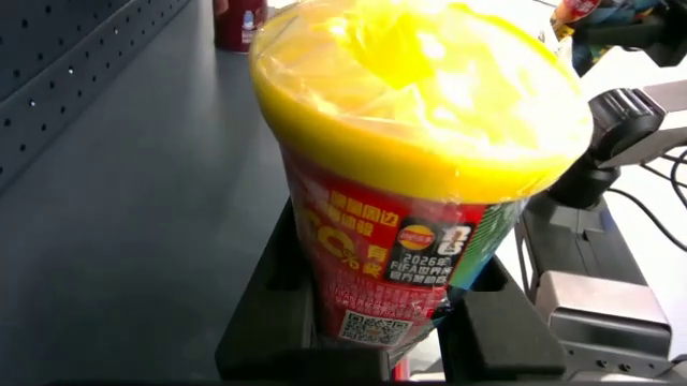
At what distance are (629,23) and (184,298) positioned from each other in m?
0.461

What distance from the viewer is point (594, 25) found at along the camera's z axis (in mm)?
337

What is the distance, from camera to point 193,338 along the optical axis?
219mm

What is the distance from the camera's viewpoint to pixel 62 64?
11.73 inches

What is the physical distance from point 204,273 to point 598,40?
0.415 metres

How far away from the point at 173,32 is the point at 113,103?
0.158 meters

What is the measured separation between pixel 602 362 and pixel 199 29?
64.7 centimetres

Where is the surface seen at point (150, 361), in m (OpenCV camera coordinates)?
(-0.114, 0.096, 0.207)

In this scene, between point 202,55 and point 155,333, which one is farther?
point 202,55

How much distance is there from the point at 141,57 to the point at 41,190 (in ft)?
0.673

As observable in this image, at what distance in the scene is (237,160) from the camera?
0.322 meters

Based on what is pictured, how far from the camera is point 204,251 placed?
0.847 feet

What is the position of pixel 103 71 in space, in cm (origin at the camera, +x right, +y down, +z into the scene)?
(-24.1, -13.0, 35.1)

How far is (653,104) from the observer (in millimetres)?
401

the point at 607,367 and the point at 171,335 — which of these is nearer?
the point at 171,335

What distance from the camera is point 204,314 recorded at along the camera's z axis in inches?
9.03

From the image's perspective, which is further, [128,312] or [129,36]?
[129,36]

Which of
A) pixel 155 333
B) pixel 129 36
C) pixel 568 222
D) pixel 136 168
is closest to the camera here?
pixel 155 333

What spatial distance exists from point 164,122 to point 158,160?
0.052 meters

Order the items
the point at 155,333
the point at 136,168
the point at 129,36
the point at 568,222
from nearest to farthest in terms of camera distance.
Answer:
the point at 155,333
the point at 136,168
the point at 129,36
the point at 568,222

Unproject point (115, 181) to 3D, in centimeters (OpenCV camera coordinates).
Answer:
(-18.4, -1.5, 28.3)

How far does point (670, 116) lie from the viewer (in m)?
0.398

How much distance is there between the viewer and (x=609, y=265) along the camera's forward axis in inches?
18.12
